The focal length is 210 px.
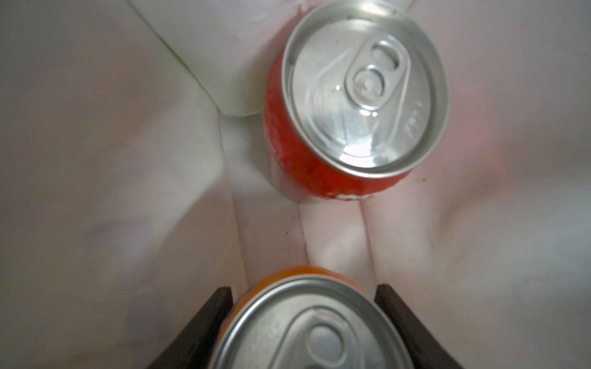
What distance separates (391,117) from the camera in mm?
68

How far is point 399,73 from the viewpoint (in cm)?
6.5

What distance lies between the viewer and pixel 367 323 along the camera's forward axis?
2.74 inches

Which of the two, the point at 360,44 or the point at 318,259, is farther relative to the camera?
the point at 318,259

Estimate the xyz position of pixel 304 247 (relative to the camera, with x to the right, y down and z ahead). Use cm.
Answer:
(0.5, 5.0, 16.7)

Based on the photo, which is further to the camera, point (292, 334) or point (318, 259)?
point (318, 259)

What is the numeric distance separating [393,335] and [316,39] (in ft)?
0.312

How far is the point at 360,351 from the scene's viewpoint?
0.065m

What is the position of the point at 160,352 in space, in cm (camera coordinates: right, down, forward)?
(-8.8, 10.2, 13.1)

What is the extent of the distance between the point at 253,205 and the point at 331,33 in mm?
125

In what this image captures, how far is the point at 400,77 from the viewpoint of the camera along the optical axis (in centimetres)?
6.7

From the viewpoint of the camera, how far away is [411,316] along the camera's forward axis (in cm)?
7.2

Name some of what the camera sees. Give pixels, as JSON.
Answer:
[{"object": "orange soda can", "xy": [307, 326]}, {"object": "red cola can", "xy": [319, 172]}]

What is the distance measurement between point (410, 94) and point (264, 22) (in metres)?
0.058

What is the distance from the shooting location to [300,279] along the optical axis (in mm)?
70

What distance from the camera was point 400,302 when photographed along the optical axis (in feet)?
0.256

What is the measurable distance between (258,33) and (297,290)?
0.090 m
